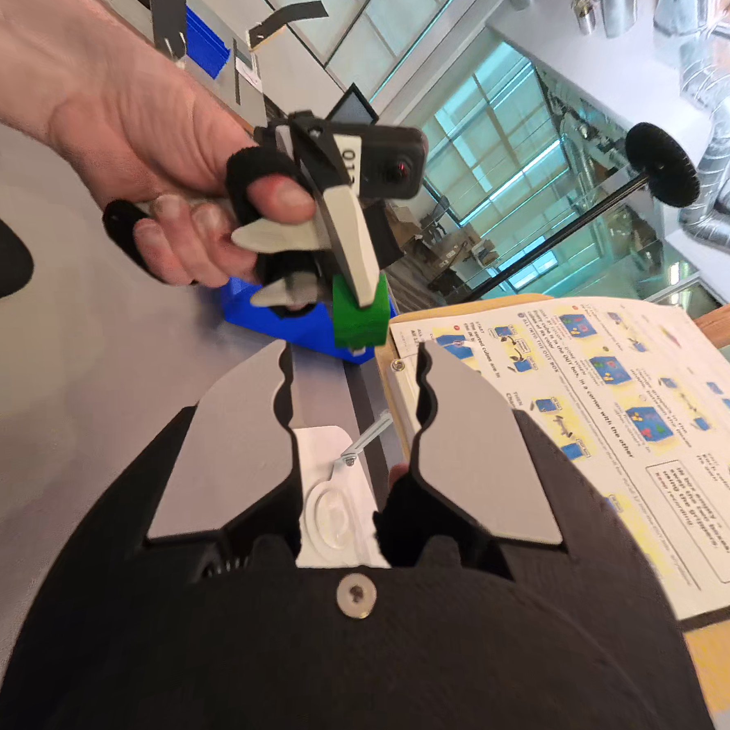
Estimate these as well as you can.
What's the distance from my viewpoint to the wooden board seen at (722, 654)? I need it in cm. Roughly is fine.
22
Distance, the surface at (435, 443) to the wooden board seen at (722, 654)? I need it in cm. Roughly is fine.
30
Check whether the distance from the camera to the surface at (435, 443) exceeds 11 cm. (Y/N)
N
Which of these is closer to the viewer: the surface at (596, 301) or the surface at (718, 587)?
surface at (718, 587)
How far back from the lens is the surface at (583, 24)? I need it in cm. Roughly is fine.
300
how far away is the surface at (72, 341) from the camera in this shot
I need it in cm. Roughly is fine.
28
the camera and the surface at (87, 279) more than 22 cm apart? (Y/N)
Y
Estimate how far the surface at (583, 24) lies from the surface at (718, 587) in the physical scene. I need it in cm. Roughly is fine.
454
